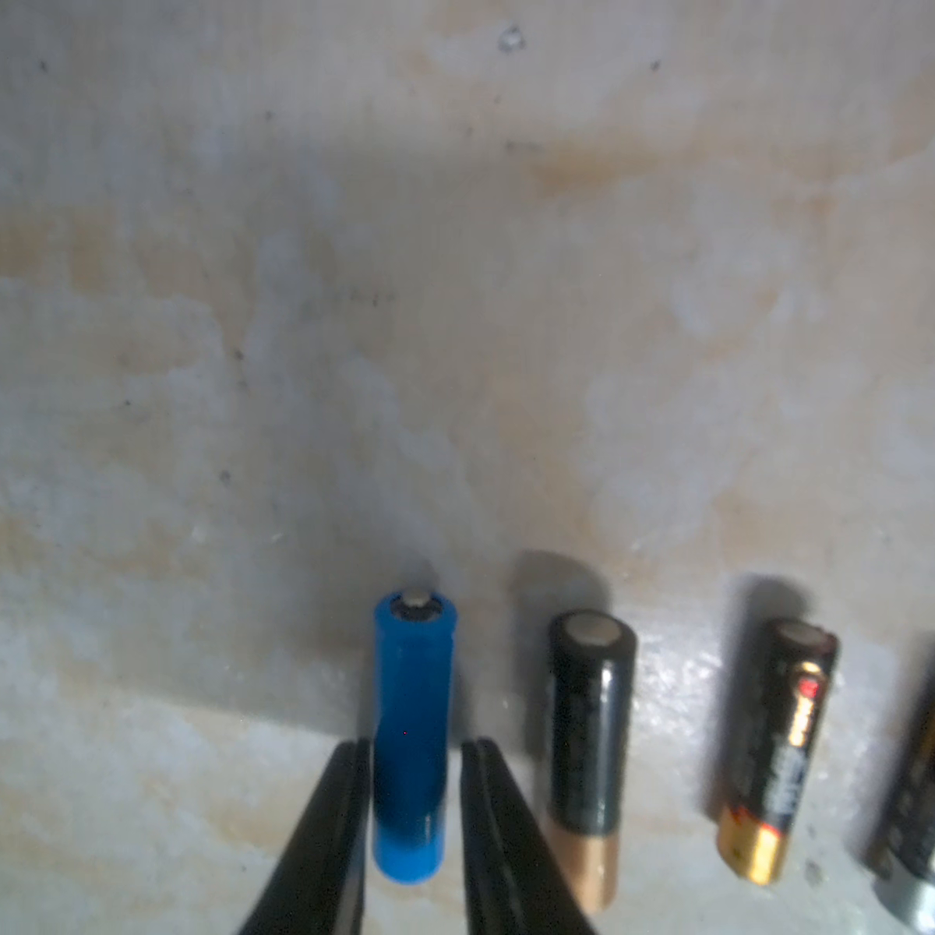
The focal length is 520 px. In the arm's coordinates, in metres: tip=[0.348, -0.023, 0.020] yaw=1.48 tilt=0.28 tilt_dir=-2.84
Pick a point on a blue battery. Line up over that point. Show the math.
Blue battery: at (415, 679)
Spot straight below the gripper: (429, 764)
Error right in the image ≈ -0.001 m
Error up in the image ≈ 0.020 m
Image right, in the arm's axes = (cos(yaw), sin(yaw)) = (cos(1.48), sin(1.48)) = (0.091, 0.996)
Image up, in the arm's axes = (-sin(yaw), cos(yaw)) = (-0.996, 0.091)
Move = error right * image right + error up * image up = -0.001 * (0.091, 0.996) + 0.020 * (-0.996, 0.091) = (-0.020, 0.001) m
New position = tip + move = (0.348, -0.023) + (-0.020, 0.001) = (0.328, -0.022) m
Length of the move = sqrt((-0.020)^2 + 0.001^2) = 0.02002 m
Lined up to begin with (within 0.02 m)? 0.02002 >= 0.02, so no
